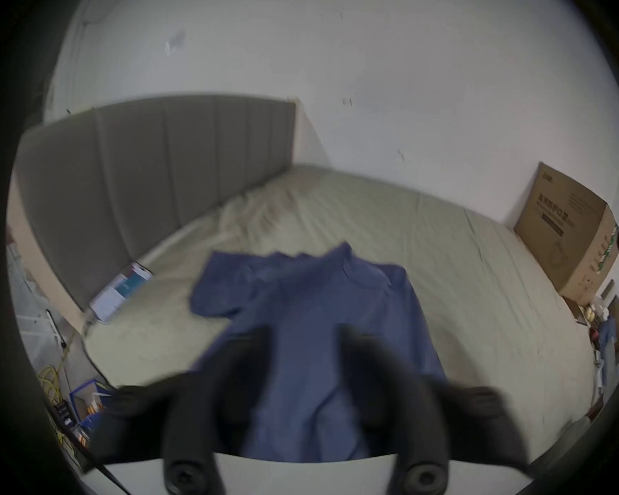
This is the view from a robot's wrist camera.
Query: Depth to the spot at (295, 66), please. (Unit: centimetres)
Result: 77.9 centimetres
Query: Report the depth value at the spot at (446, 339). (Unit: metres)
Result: 0.286 metres
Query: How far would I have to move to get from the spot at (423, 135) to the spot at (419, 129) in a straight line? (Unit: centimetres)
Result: 3.7 centimetres
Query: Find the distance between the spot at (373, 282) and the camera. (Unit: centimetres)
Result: 38.6 centimetres
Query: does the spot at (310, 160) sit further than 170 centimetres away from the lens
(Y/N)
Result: N
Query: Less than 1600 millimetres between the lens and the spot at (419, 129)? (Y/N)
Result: Y
